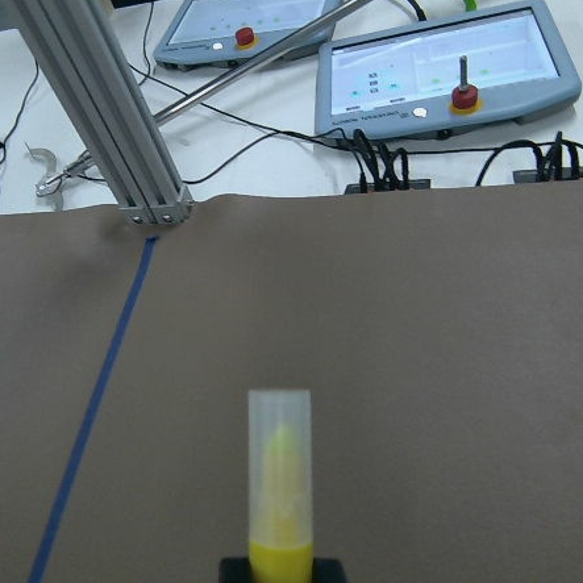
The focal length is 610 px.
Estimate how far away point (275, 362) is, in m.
0.468
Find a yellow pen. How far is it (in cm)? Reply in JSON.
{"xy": [279, 412], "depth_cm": 15.5}
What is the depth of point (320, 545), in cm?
37.3
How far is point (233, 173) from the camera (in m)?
0.795
